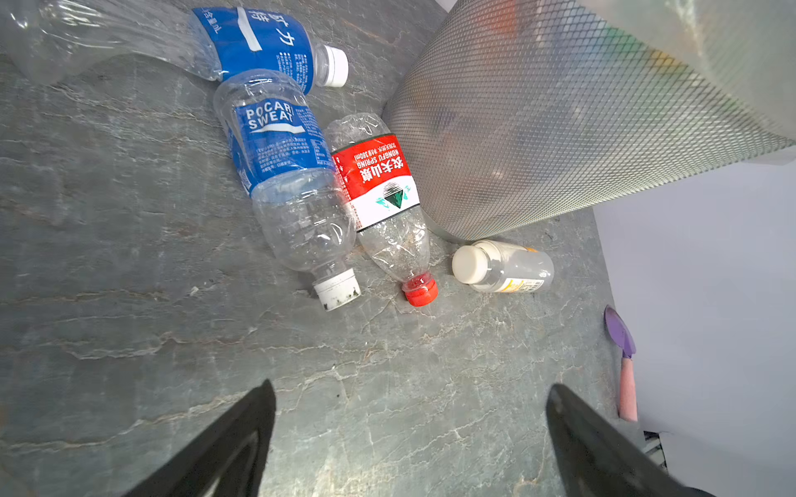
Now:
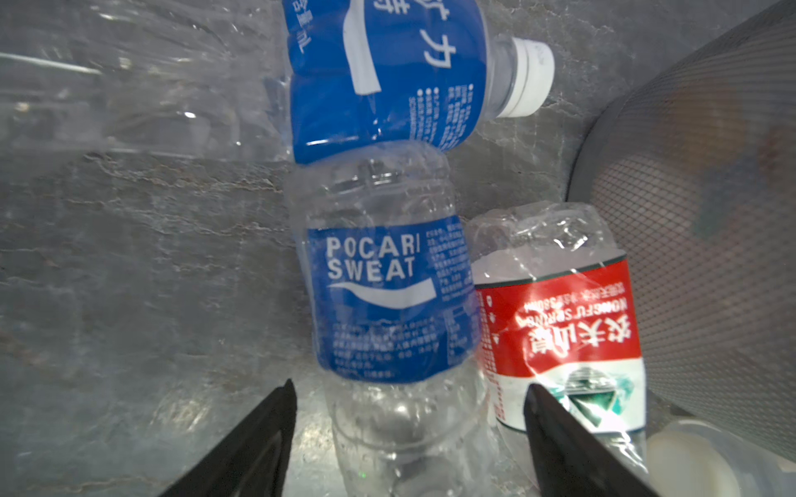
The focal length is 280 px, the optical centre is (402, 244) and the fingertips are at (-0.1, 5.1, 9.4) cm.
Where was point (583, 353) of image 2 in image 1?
[386, 176]
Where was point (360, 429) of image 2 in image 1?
[279, 196]
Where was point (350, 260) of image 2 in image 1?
[260, 118]
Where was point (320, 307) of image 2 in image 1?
[247, 144]
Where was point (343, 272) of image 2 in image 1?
[257, 125]
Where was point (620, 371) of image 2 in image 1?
[403, 182]
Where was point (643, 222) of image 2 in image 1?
[409, 135]
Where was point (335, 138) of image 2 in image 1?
[243, 66]
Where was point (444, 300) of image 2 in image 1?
[309, 134]
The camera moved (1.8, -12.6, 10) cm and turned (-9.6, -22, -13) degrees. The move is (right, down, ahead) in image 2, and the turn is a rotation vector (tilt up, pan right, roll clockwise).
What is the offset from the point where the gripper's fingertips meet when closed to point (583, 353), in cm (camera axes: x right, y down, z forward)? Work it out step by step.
Same point in image 1: (386, 176)
Lens distortion: small
Corrected for the turn = (386, 176) rotated by (9.6, 22, 13) degrees = (523, 128)
Disparity in y = 128 − 353 = -225 px
Pixels from centre = 128 − 244 = -116 px
Depth = (focal length × move down − pixels from centre × move ahead) / disparity = (280 × (-12.6) − (-116) × 10) / (-225) = (-3528 − (-1160)) / (-225) = -2368 / (-225) = 10.5 cm
Right of the camera ≈ 6.8 cm
Down from the camera ≈ 3.8 cm
Offset = (right, down, depth) − fingertips = (6.8, 3.8, 10.5) − (-0.1, 5.1, 9.4) = (6.9, -1.3, 1.1) cm
Between the fingers? no
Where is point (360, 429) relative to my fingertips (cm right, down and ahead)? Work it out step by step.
Same point in image 1: (279, 196)
Lens distortion: small
Corrected for the turn = (279, 196) rotated by (9.6, 22, 13) degrees = (408, 137)
Disparity in y = 137 − 429 = -292 px
Pixels from centre = 137 − 244 = -107 px
Depth = (focal length × move down − pixels from centre × move ahead) / disparity = (280 × (-12.6) − (-107) × 10) / (-292) = (-3528 − (-1070)) / (-292) = -2458 / (-292) = 8.4 cm
Right of the camera ≈ -1.3 cm
Down from the camera ≈ 5.2 cm
Offset = (right, down, depth) − fingertips = (-1.3, 5.2, 8.4) − (-0.1, 5.1, 9.4) = (-1.2, 0.1, -1.0) cm
Between the fingers? yes
